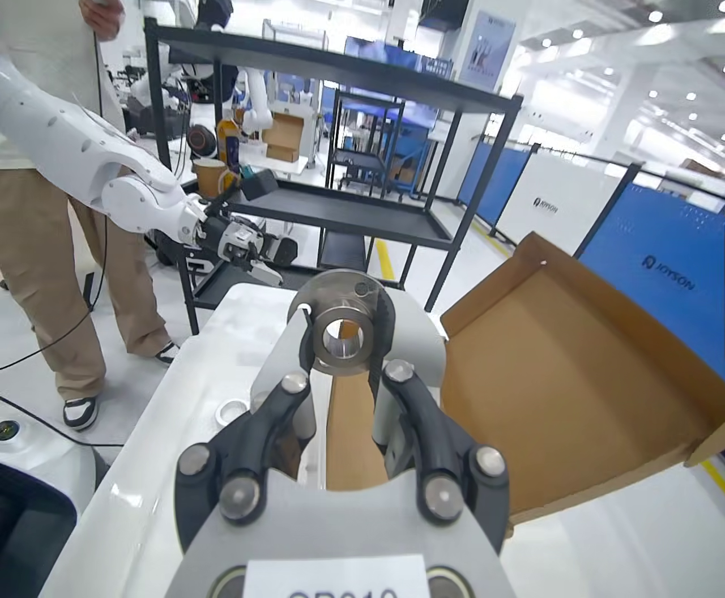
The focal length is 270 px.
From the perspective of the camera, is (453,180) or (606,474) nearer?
(606,474)

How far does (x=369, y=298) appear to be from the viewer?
127 mm

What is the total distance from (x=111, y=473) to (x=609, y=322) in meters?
0.571

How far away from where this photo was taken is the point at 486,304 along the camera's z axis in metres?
0.451

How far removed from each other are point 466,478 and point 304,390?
49mm

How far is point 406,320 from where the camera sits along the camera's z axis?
10.3 cm

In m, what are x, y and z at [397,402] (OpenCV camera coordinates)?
(0.013, 0.033, 0.082)

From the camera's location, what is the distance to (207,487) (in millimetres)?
62

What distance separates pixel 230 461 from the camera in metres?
0.063

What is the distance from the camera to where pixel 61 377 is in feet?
2.584

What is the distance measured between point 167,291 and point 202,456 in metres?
1.612

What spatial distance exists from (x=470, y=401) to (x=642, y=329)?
22.7cm

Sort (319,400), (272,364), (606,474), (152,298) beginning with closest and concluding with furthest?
1. (272,364)
2. (606,474)
3. (319,400)
4. (152,298)

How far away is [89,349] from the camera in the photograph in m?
0.802

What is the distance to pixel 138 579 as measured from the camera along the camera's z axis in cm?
22.4

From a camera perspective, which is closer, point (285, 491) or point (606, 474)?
point (285, 491)

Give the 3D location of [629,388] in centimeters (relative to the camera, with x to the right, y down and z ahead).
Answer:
(25.4, 8.8, 23.4)
